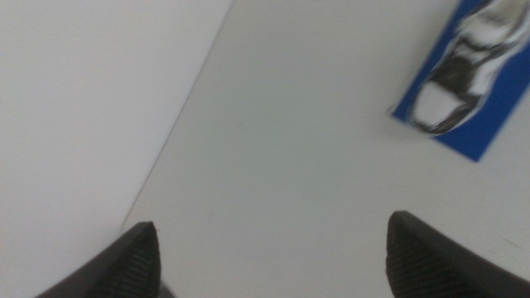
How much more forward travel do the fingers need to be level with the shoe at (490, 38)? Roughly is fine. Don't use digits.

Nine inches

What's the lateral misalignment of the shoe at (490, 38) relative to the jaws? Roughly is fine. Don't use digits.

Right by seven inches

